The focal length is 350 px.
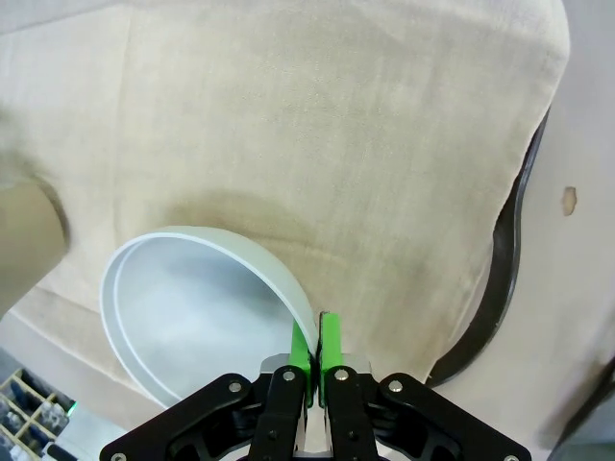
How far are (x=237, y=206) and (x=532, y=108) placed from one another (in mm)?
142

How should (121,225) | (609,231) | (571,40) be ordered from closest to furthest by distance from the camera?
1. (571,40)
2. (609,231)
3. (121,225)

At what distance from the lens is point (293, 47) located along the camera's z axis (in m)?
0.141

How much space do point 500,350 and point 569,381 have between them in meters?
0.076

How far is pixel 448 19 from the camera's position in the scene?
119mm

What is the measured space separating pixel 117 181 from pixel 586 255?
0.272 meters

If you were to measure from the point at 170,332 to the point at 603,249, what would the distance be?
245mm

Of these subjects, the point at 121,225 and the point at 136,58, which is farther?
the point at 121,225

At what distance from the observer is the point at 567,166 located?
138 millimetres

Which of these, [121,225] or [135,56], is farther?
[121,225]

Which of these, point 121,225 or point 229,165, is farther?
point 121,225

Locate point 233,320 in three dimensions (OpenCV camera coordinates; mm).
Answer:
(-39, 43, 173)

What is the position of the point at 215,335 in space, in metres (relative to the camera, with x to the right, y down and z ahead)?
(-0.049, 0.052, 0.175)

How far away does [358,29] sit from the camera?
134 millimetres

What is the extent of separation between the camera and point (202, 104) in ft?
0.512

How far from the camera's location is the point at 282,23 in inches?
5.40

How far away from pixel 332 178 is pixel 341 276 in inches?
2.00

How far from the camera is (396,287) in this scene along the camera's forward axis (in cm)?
17.3

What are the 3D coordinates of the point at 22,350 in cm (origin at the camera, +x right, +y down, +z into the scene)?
(-36.5, 14.5, 32.0)

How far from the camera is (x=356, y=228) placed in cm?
16.6

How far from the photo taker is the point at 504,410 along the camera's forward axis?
20.3 cm

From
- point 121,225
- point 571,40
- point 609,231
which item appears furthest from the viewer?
point 121,225

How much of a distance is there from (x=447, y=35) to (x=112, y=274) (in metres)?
0.186
